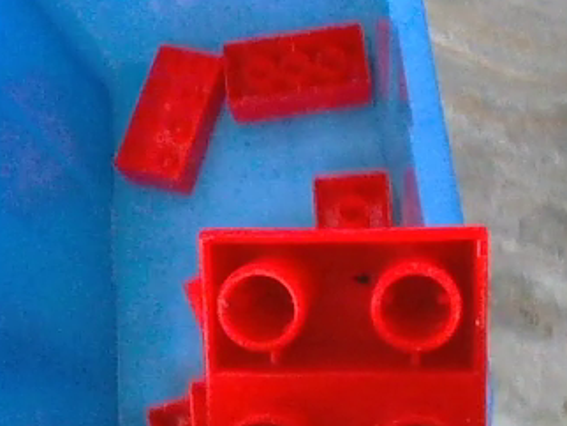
depth to the spot at 95,23: 31.9 cm
depth at the spot at 444,138: 19.5 cm
distance the spot at 328,66 to the spot at 303,308: 25.5 cm
the spot at 303,308 observed depth: 6.9 cm
